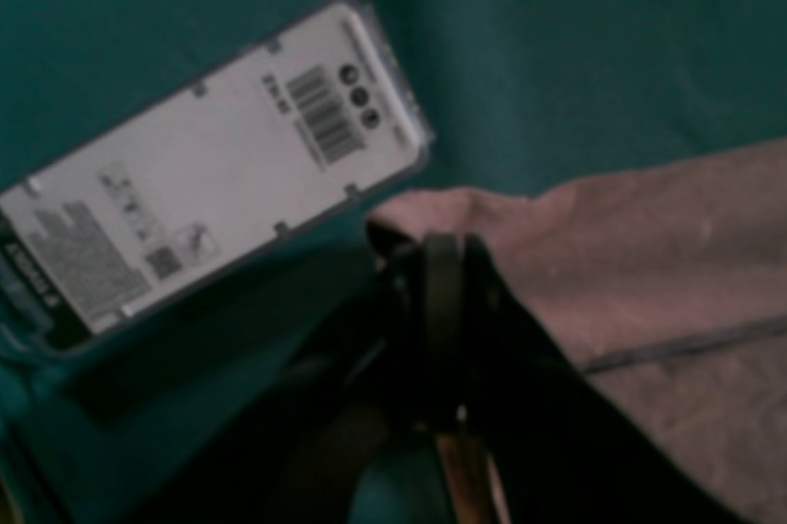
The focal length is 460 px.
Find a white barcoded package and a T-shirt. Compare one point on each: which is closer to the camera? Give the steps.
White barcoded package: at (202, 170), depth: about 12.2 cm
T-shirt: at (778, 255), depth: about 14.6 cm
Compare the depths: 12.2 < 14.6
Closer to the camera: white barcoded package
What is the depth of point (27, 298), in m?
0.130
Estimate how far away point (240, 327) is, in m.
0.152
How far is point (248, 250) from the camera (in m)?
0.128
